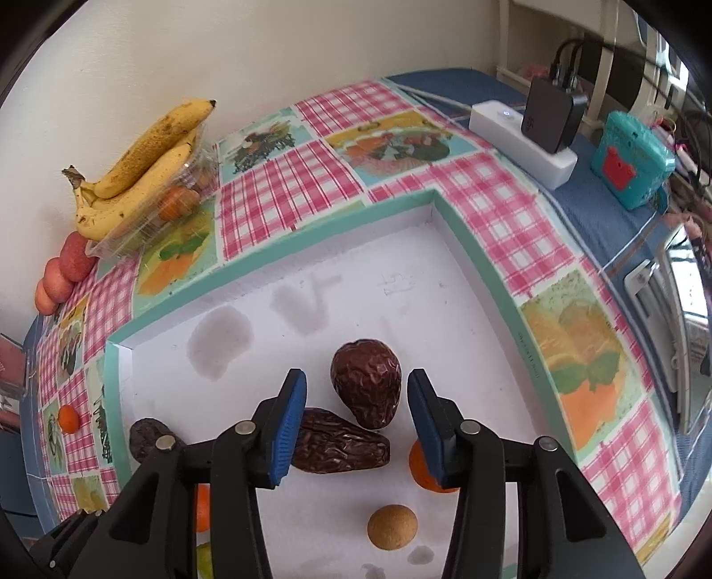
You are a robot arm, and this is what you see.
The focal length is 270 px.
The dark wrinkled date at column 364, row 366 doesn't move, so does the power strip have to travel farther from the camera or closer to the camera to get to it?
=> closer
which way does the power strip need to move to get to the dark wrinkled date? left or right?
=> left
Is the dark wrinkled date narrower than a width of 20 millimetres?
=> nope
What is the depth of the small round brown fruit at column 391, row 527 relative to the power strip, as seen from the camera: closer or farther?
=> closer
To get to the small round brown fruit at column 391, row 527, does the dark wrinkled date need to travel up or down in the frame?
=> down
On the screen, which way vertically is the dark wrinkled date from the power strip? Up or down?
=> down
